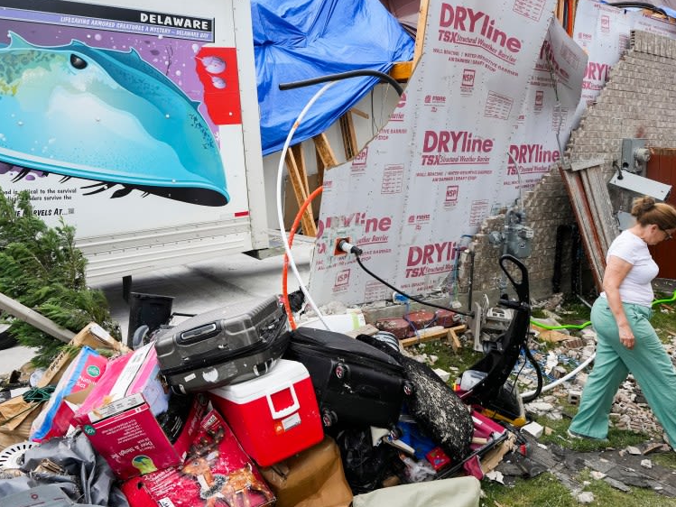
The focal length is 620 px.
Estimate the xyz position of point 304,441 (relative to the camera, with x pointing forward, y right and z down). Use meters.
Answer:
(2.94, -0.16, 0.89)

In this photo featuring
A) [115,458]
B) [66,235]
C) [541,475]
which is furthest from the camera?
[66,235]

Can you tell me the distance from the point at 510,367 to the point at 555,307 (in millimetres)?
3394

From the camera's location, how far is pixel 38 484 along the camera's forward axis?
265 centimetres

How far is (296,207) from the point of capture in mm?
9951

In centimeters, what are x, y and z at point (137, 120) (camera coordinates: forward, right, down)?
(576, -187, -124)

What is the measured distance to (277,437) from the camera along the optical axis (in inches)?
112

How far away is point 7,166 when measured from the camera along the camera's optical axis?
17.2ft

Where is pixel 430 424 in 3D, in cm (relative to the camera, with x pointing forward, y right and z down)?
(326, 49, 89)

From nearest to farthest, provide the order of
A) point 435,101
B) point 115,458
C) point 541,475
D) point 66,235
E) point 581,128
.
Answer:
point 115,458
point 541,475
point 66,235
point 435,101
point 581,128

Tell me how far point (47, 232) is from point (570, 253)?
5627mm

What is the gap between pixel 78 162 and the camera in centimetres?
553

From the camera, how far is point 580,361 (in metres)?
5.44

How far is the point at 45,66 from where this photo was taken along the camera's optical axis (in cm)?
532

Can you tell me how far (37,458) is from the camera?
2892mm

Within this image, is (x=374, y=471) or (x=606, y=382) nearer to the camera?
(x=374, y=471)

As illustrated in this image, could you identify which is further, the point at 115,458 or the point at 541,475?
the point at 541,475

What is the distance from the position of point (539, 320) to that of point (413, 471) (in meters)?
3.63

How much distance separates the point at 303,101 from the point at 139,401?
6.89 metres

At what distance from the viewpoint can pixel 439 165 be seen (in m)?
6.02

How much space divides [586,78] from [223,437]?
20.9 feet

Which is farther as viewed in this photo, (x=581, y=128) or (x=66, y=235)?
(x=581, y=128)

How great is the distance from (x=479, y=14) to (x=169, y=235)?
3690 millimetres
